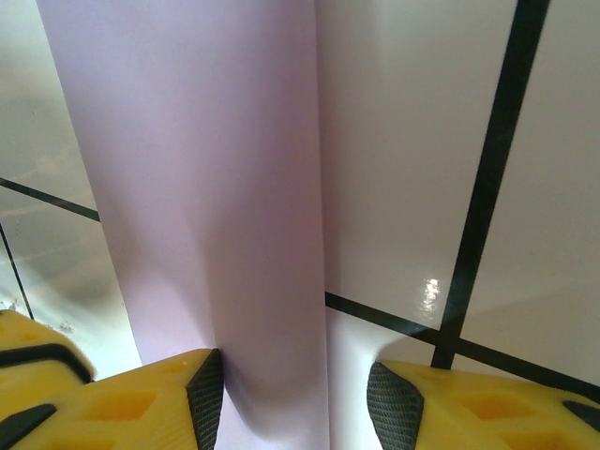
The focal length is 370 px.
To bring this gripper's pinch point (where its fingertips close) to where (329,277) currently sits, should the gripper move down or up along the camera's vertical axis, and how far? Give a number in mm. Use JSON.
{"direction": "up", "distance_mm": 25}

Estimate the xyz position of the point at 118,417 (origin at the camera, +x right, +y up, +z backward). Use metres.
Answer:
(-0.034, -0.036, -0.069)

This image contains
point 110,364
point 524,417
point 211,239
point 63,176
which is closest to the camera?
point 524,417

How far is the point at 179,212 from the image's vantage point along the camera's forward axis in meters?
0.084

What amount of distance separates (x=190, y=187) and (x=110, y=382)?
0.042 metres

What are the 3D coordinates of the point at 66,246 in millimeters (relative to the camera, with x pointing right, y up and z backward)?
(-78, -6, -123)

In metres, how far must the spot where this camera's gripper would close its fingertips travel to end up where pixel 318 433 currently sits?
0.020

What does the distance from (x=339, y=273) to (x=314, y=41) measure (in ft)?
0.131

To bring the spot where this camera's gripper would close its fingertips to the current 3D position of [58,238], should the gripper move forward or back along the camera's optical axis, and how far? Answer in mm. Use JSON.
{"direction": "forward", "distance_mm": 30}

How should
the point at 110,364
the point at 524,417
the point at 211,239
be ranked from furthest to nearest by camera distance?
the point at 110,364, the point at 211,239, the point at 524,417

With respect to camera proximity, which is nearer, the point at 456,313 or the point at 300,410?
the point at 456,313

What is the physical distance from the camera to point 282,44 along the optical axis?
57 millimetres

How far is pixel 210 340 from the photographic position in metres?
0.101

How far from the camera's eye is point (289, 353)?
86 mm

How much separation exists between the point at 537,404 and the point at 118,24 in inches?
4.04

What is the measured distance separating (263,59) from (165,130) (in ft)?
0.094

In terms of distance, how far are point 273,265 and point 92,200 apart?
61 millimetres

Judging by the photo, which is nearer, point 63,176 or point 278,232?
point 278,232

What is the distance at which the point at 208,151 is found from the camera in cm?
7.2

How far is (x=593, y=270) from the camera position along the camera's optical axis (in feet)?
0.161

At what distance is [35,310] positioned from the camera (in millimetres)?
163

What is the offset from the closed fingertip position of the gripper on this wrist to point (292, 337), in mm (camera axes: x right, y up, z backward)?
(-4, 10, 10)

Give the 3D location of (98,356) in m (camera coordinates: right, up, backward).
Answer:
(-0.081, -0.052, -0.149)

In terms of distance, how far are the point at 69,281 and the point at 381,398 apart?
116mm

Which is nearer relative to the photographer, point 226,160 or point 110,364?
point 226,160

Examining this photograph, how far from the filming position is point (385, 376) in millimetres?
73

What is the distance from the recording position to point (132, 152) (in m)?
0.085
